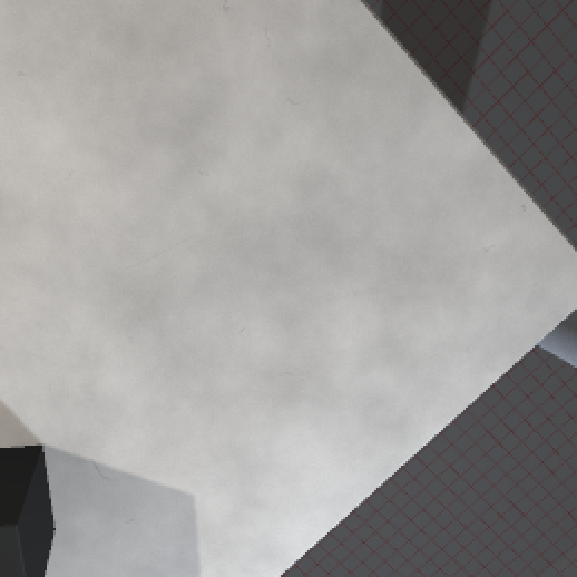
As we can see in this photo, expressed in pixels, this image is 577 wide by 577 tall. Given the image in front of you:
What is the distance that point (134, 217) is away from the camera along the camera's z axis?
0.407 metres

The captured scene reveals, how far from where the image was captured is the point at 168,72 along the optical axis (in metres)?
0.396

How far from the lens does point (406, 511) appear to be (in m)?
1.249

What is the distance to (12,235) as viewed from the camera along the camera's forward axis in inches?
15.65

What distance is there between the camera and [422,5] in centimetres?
110.1

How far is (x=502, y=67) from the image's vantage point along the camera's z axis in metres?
1.135

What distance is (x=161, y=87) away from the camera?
0.397m

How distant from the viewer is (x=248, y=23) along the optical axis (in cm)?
39.9
